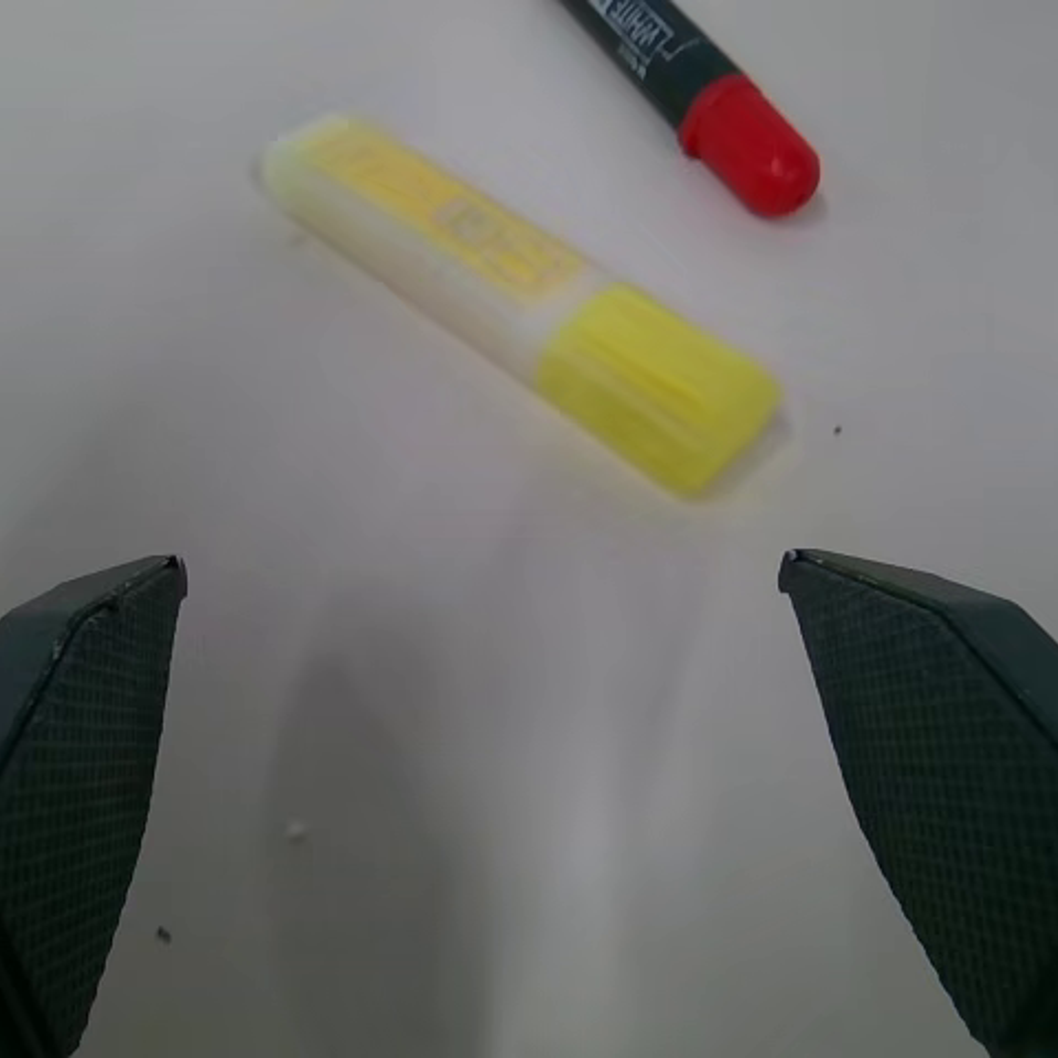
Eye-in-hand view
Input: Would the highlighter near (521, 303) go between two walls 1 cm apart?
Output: No
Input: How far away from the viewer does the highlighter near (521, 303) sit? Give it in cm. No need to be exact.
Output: About 16 cm
